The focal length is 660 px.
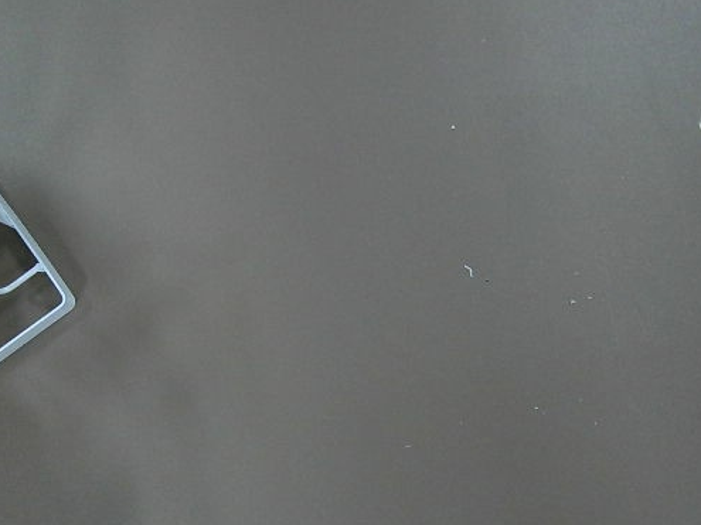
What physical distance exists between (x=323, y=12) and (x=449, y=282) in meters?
0.183

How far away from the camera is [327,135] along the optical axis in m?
0.394

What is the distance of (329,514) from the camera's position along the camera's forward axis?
35.4 centimetres

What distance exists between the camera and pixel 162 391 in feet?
1.197

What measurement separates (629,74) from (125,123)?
0.998 feet

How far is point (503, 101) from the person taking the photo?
1.312ft

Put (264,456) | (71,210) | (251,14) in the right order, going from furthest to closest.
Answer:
(251,14)
(71,210)
(264,456)

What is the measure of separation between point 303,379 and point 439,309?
8.7cm

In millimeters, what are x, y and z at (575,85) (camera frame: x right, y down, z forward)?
(135, -106, 403)

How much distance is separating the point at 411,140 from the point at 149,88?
161 mm

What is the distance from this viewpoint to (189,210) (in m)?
0.384

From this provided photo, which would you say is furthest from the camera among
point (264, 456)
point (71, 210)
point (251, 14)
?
point (251, 14)

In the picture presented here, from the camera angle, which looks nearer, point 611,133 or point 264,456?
point 264,456

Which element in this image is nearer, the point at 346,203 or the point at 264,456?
the point at 264,456

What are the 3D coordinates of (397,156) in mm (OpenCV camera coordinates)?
(28, -63, 392)

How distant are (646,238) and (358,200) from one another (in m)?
0.168

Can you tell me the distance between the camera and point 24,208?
1.255ft

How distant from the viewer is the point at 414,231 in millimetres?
384

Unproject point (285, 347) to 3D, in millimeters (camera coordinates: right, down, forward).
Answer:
(-37, 48, 371)

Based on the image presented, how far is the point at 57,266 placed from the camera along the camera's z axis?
37.7 centimetres

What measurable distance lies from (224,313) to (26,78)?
0.621ft

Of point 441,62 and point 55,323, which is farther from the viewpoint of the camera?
point 441,62

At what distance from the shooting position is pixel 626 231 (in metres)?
0.387
